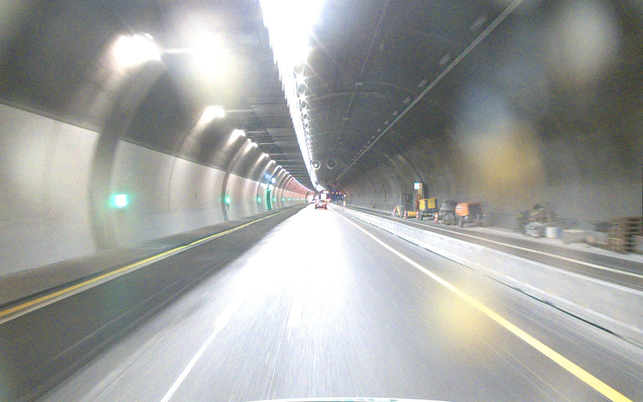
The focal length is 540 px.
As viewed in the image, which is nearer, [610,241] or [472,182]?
[610,241]

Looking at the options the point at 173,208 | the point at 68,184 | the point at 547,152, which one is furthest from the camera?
the point at 547,152

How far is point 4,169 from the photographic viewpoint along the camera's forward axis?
10.2 m

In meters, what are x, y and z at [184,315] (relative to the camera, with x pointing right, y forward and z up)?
(-1.86, 7.04, -1.46)

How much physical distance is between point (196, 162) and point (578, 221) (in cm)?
1701

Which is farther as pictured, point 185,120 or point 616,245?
point 185,120

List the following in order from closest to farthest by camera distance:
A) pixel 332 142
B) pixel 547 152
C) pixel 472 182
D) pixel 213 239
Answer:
1. pixel 213 239
2. pixel 547 152
3. pixel 472 182
4. pixel 332 142

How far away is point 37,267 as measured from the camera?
1092 centimetres

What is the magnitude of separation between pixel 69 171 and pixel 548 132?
1922 cm

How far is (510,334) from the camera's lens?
634cm

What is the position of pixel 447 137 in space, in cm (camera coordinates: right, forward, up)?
(831, 3718, 393)

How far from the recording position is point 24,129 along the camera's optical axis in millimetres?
10582

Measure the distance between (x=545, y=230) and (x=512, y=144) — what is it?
22.4ft

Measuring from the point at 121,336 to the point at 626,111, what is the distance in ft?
56.8

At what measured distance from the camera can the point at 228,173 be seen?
35001 mm

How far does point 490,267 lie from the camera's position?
11156 millimetres

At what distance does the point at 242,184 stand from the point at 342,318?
119 ft

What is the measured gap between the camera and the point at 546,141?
2424cm

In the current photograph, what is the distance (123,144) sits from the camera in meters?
15.8

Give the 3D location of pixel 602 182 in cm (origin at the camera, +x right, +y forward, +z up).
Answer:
(1054, 2065, 56)

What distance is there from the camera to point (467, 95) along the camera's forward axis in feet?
91.0

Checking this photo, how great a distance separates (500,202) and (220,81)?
19008 mm

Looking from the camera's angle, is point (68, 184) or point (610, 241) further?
point (610, 241)
